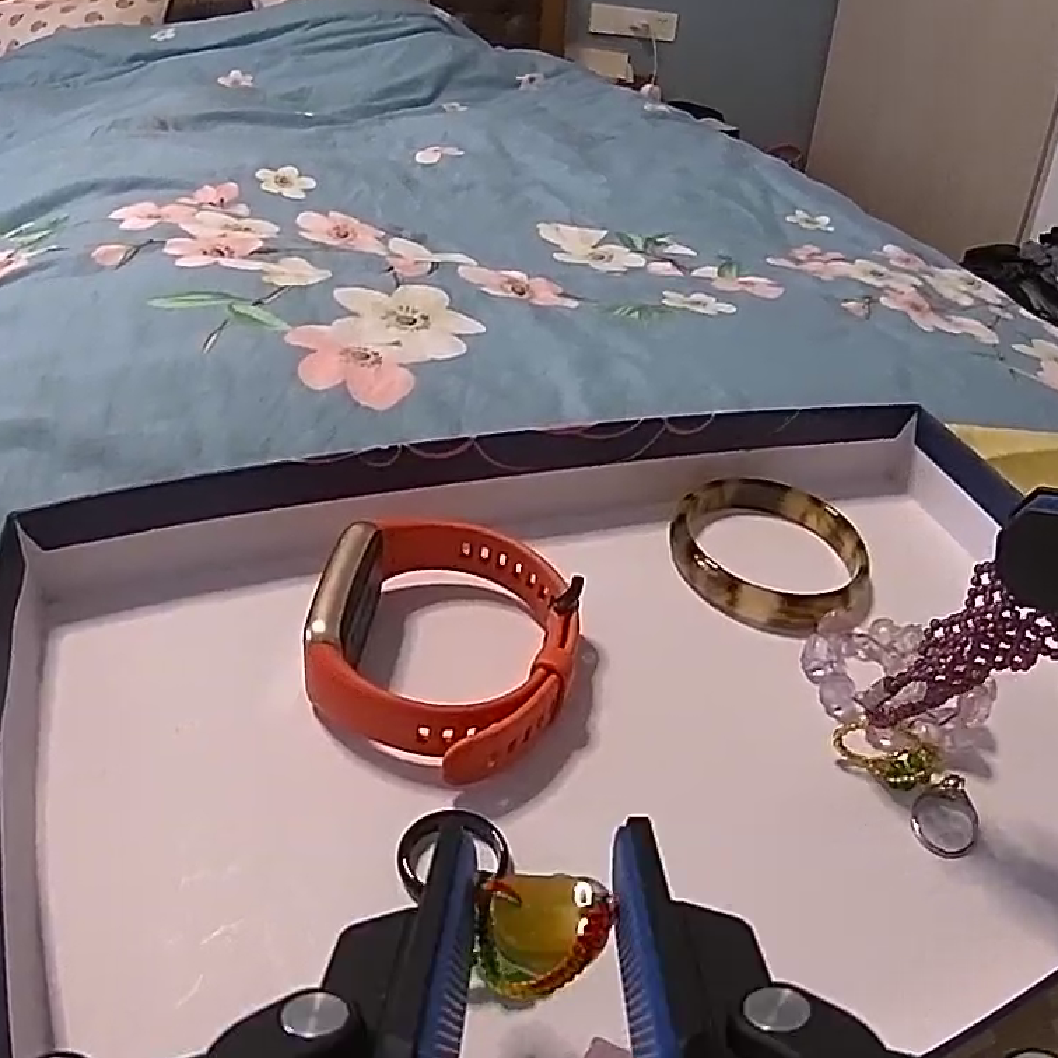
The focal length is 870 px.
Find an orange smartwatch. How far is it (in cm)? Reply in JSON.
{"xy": [487, 734], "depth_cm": 17.7}
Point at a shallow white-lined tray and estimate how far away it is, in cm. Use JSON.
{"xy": [192, 836], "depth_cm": 17.0}
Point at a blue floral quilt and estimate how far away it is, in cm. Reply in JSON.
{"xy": [254, 323], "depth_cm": 44.7}
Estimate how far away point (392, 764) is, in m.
0.19
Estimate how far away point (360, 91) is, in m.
1.30
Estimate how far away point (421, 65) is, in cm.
137.8
